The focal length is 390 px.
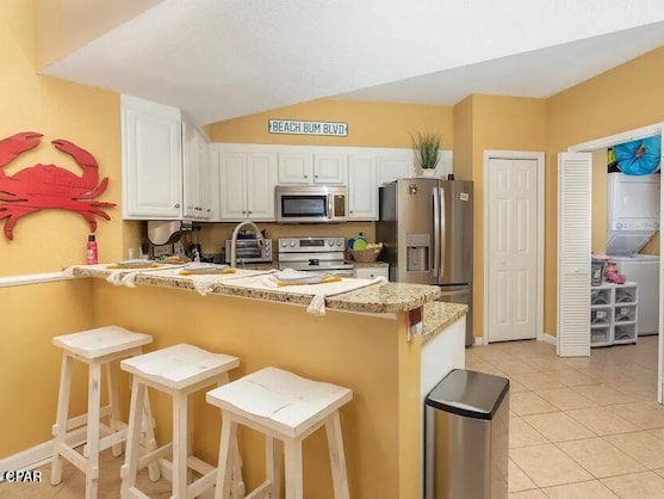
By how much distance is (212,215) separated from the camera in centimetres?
406

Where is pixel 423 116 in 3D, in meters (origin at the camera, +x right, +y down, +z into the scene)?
(1.10, -1.58, 4.59)

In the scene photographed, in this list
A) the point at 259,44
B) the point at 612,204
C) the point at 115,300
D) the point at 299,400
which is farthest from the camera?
the point at 612,204

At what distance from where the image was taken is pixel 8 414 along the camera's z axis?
218 cm

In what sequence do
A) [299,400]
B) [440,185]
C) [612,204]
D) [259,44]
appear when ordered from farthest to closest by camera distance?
[612,204]
[440,185]
[259,44]
[299,400]

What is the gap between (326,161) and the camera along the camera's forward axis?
4283 mm

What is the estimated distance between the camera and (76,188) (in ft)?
7.88

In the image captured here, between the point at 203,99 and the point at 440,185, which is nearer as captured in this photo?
the point at 203,99

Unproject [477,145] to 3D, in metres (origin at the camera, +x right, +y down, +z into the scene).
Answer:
(1.58, -1.13, 4.18)

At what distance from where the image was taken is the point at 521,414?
8.84ft

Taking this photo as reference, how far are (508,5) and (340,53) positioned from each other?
82 centimetres

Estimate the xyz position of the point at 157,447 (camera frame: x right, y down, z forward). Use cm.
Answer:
(-97, 110, 219)

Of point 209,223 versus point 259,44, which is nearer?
point 259,44

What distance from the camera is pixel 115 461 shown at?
87.8 inches

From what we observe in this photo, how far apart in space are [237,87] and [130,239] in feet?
4.26

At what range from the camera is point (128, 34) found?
185cm

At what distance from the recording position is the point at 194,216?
11.0 ft

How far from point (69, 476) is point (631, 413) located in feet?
11.7

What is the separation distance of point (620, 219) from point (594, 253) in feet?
2.27

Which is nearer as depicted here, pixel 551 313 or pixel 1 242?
pixel 1 242

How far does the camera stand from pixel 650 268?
14.8 ft

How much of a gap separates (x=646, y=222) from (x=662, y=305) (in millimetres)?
2639

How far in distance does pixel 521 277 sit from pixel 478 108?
6.35ft
